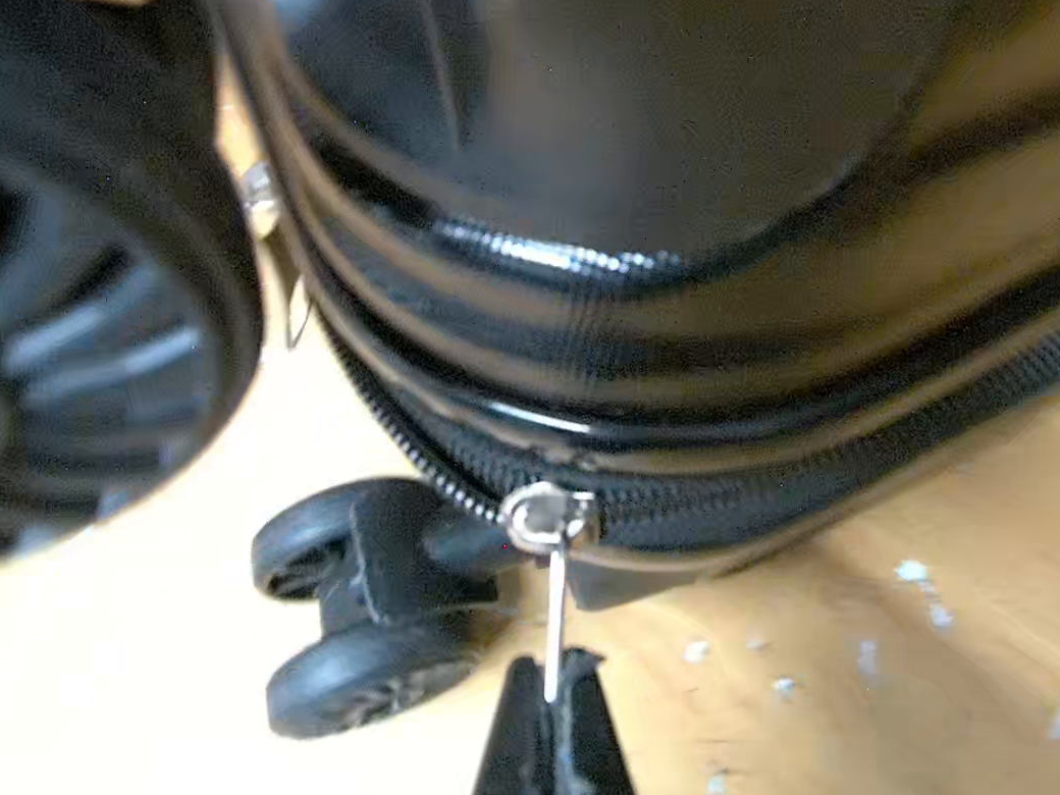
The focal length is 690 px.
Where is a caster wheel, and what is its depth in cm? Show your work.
Location: (371, 670)
Edges: (268, 706), (472, 638)
Apparent size = sqrt((472 - 268)^2 + (706 - 638)^2) = 215 px
Real size: about 4.6 cm
Distance = focal length * real size / apparent size = 690 * 4.6 / 215 = 14.8 cm
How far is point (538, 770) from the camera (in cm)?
7.2
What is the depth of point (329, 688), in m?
0.147
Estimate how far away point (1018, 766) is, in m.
0.162
